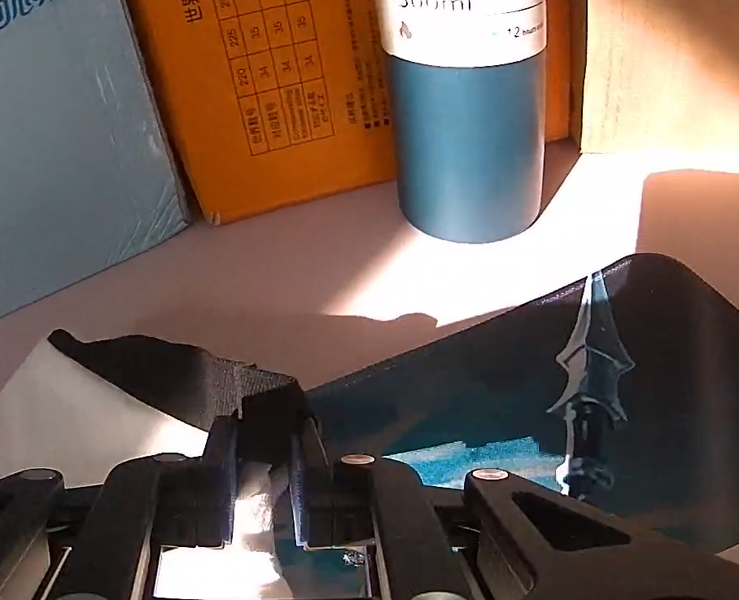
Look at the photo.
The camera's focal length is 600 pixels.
I want to know how far the blue bottle located at 458,14 is from the camera. Reply in plain English.
It's about 186 millimetres away.

Estimate how far pixel 675,253 lies from pixel 155,137 in the physical scene. Reply in plain English.
It comes to 221 millimetres.

If I'm looking through this camera, how far away is pixel 675,253? Reply in plain English.
220 millimetres or so.

Is it pixel 204,513 or pixel 349,269 that's farther from the camera? Reply in plain English.
Pixel 349,269, it's more distant.

